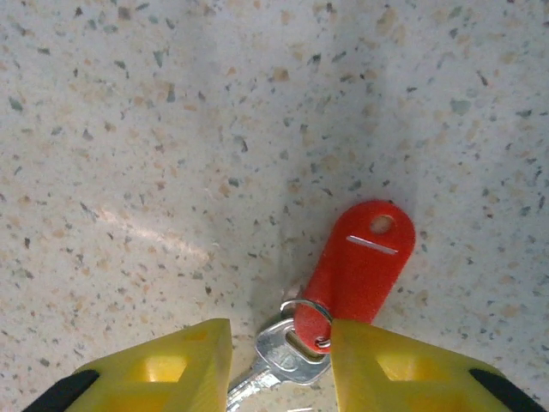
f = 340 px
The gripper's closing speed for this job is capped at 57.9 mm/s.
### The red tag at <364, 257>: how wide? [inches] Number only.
0.8

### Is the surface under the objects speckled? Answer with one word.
Yes

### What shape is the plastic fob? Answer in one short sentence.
The fob is a flat, elongated shape with rounded ends.

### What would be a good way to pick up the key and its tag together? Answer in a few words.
Grip the tag and lift gently.

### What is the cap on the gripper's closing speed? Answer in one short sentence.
The gripper's closing speed is capped at 57.9 mm/s.

